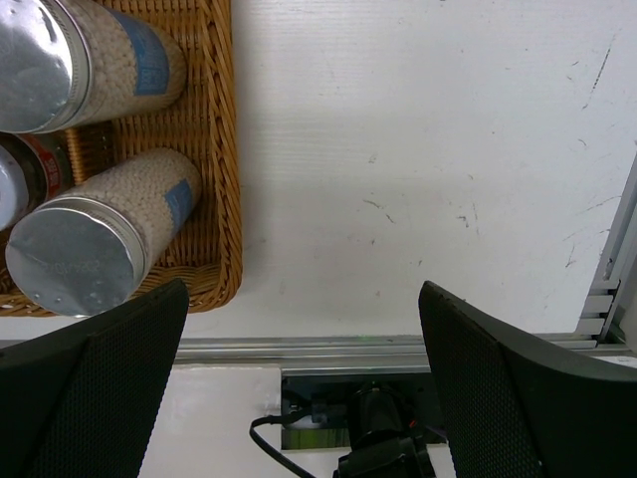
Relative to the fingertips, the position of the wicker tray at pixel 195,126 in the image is higher.
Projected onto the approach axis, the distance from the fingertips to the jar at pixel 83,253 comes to 2.5 centimetres.
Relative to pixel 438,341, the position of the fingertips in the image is higher.
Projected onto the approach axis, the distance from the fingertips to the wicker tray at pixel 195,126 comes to 17.9 centimetres.
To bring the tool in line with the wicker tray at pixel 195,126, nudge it left.
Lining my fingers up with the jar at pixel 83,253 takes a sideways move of 10.0 centimetres to the left.
